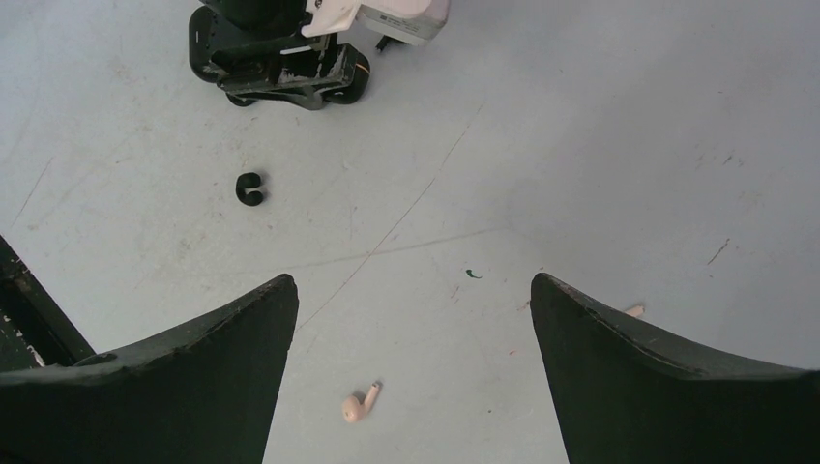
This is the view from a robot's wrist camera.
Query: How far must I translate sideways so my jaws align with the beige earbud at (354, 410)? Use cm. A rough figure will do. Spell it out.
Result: left four centimetres
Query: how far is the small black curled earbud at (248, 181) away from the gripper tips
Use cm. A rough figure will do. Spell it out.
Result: twenty-three centimetres
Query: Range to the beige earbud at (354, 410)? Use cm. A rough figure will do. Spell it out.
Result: thirty centimetres
